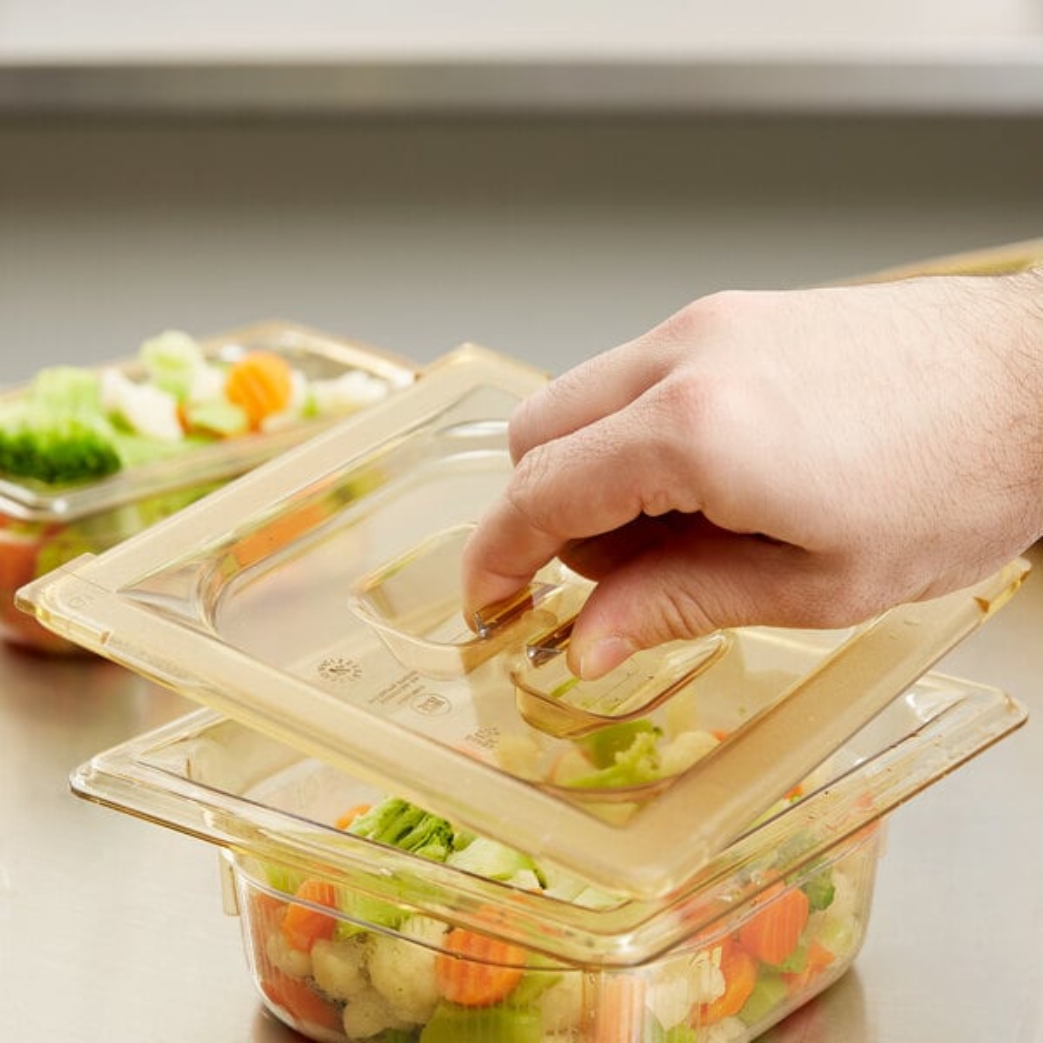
Question: Tell me which of point column 143, row 708 and the broccoli floret located at column 405, row 828 is more distant from the lens.
Answer: Point column 143, row 708 is more distant.

Question: Say how far the broccoli floret located at column 405, row 828 is from point column 720, row 383.
Answer: Around 0.142m.

Question: Work out how far the cauliflower floret located at column 407, row 969 is from the camera's viewpoint.
Answer: It's about 0.713m away.

